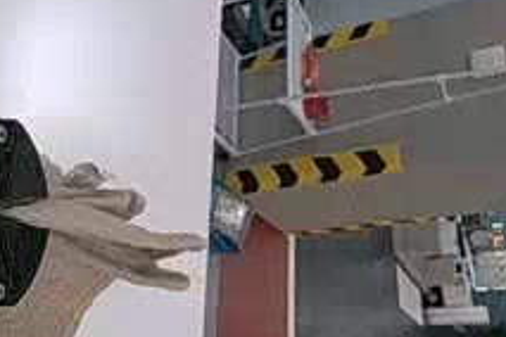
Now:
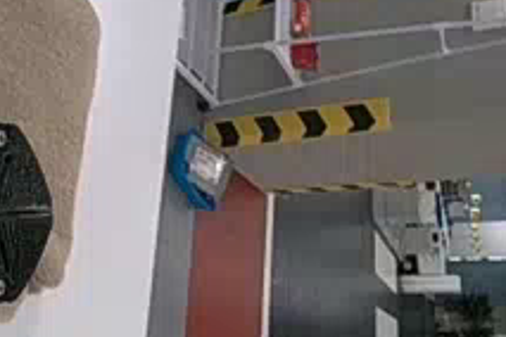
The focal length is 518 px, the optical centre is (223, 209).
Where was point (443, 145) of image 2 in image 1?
[453, 184]
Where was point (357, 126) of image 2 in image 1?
[370, 170]
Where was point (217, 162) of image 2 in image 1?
[239, 209]
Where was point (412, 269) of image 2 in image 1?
[437, 301]
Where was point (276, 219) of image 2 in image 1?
[298, 259]
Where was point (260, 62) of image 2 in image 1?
[275, 116]
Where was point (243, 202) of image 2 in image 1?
[265, 245]
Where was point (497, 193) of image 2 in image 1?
out of view
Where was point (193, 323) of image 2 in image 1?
out of view
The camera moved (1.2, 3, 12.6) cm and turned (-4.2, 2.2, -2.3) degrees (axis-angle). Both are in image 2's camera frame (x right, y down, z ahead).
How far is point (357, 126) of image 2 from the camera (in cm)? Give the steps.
Same point in image 1: (370, 170)
Lens distortion: small
With the camera's turn undone = (370, 170) rotated by (4.2, -2.2, 2.3) degrees = (352, 138)
Parallax in y = 138 − 126 = 12 px
Pixels from centre = 138 − 209 = -71 px
Depth = (focal length × move down − pixels from centre × move ahead) / parallax = (518 × 3 − (-71) × 12.6) / 12 = (1554 − (-894.6)) / 12 = 2448.6 / 12 = 204.0 cm
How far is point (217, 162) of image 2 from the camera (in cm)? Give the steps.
Same point in image 1: (239, 209)
Lens distortion: small
With the camera's turn undone = (239, 209) rotated by (4.2, -2.2, 2.3) degrees = (220, 171)
Parallax in y = 171 − 162 = 9 px, too small to triangulate
Estimated depth ≈ 209.3 cm
